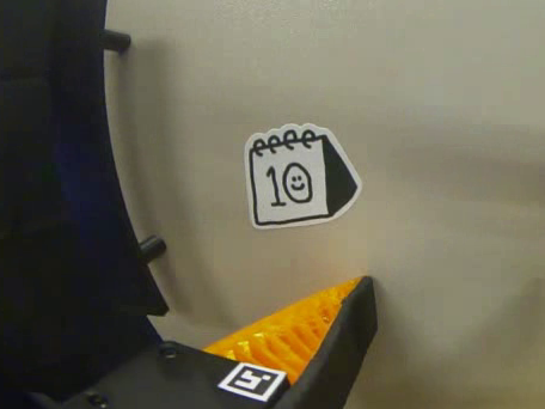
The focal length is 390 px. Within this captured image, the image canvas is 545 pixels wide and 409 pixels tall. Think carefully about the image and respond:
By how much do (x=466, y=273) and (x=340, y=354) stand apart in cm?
7.3

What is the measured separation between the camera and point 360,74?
0.463 feet

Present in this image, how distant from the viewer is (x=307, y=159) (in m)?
0.158

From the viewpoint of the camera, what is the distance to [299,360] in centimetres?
11.0

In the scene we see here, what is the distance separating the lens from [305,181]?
16.1cm

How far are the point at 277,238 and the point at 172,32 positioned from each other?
11.8cm

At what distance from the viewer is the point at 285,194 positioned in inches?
6.54

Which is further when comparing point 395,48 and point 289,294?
point 289,294

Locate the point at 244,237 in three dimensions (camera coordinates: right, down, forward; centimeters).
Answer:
(-1.4, 1.7, 18.0)

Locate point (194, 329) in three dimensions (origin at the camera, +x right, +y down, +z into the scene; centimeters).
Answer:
(-5.4, 8.2, 21.3)

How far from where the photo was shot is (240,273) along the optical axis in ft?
0.613

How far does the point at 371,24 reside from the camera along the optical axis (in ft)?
0.440

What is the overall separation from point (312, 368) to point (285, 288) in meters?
0.079

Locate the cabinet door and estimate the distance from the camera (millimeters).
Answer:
(463, 79), 127 millimeters

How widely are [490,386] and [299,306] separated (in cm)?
12.1

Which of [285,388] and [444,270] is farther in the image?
[444,270]

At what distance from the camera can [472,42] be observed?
4.76 inches

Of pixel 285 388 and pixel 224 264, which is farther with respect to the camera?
pixel 224 264
